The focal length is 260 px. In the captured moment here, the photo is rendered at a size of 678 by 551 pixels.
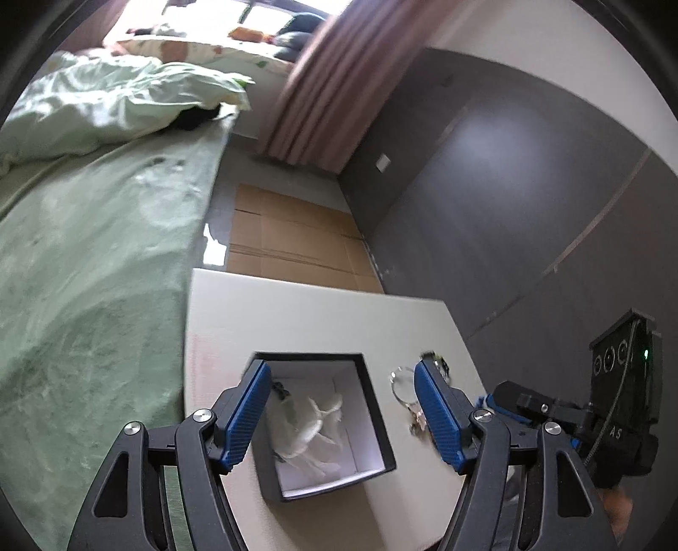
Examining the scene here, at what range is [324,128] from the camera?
4.360ft

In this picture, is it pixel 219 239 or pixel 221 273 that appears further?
pixel 219 239

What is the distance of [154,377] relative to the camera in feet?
0.59

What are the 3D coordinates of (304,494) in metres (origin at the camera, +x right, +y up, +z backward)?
(-0.026, -0.141, -0.143)

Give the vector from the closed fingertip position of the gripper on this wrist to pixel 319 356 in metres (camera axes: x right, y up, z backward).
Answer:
(-0.019, -0.019, -0.092)

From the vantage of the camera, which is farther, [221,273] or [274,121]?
[274,121]

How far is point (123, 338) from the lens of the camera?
17.9 centimetres

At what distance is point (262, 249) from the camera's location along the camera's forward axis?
988mm

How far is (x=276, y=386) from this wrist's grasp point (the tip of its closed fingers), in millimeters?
128

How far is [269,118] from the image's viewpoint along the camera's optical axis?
1207 millimetres

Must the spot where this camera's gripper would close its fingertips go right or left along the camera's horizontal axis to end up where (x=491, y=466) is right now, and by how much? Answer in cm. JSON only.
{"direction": "right", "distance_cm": 4.0}

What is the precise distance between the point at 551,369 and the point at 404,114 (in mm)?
1380

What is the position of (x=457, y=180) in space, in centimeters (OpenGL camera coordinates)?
(45.2, 44.5, -87.8)

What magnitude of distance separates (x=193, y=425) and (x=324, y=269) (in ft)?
3.38

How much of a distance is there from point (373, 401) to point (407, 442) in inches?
4.07

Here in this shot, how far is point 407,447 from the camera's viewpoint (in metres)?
0.26

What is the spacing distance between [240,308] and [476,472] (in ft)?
0.88

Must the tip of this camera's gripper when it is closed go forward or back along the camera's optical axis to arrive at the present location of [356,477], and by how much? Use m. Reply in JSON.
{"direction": "forward", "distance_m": 0.054}

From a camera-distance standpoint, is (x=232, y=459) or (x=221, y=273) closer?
(x=232, y=459)

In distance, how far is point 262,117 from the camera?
50.11 inches

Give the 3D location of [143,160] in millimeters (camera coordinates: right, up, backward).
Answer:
(-359, 244, -324)

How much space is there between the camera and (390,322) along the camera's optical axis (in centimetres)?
38.1

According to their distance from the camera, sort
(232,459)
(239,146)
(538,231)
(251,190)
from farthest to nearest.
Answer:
(239,146), (251,190), (538,231), (232,459)

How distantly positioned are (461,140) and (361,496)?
3.817ft

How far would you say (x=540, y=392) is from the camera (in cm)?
53.9

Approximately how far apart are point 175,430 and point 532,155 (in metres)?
1.00

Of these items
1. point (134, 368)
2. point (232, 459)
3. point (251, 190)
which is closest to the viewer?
point (232, 459)
